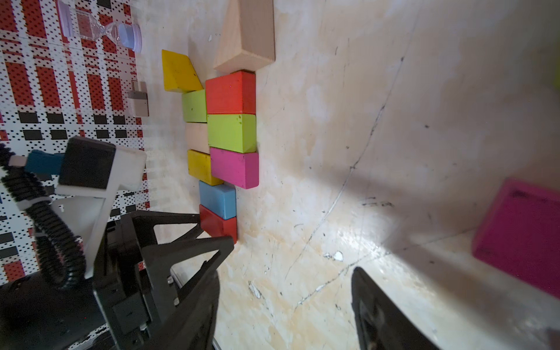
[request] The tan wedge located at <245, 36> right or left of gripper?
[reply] Left.
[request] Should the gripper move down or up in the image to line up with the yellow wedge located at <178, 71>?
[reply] Up.
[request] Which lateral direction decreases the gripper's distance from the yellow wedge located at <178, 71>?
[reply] Left.
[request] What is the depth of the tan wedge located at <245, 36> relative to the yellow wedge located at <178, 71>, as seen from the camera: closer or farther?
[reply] Closer.
